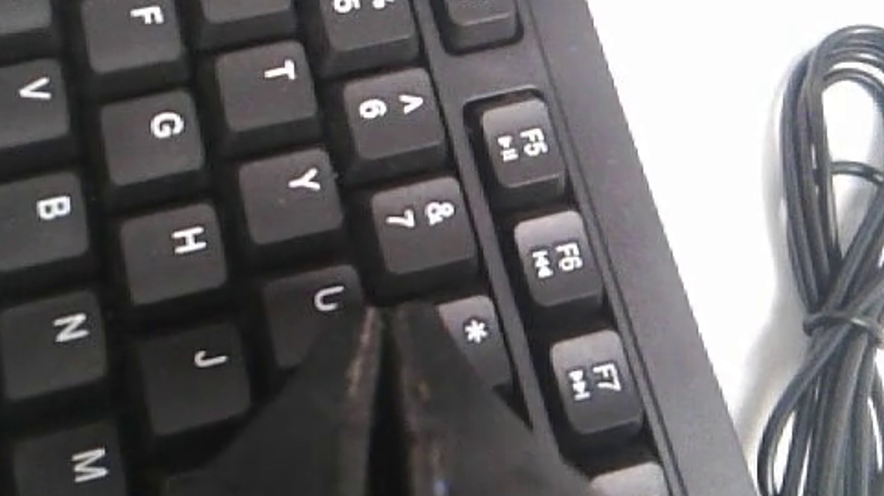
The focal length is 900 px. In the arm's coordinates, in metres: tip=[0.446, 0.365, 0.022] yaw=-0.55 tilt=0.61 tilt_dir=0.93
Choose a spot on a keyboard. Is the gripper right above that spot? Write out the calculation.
Keyboard: pixel (153, 125)
Where the gripper would land: (375, 415)
Offset right in the image ≈ -0.035 m
Offset up in the image ≈ 0.044 m
Image right, in the arm's axes = (cos(yaw), sin(yaw)) = (cos(-0.55), sin(-0.55)) = (0.853, -0.523)
Image up, in the arm's axes = (-sin(yaw), cos(yaw)) = (0.523, 0.853)
Move = offset right · image right + offset up · image up = -0.035 · (0.853, -0.523) + 0.044 · (0.523, 0.853) = (-0.007, 0.056) m
Goal = tip + move = (0.446, 0.365) + (-0.007, 0.056) = (0.439, 0.421) m
Length of the move = √((-0.007)² + 0.056²) = 0.056 m
Lined up (within 0.02 m)? 0.056 ≥ 0.02, so no
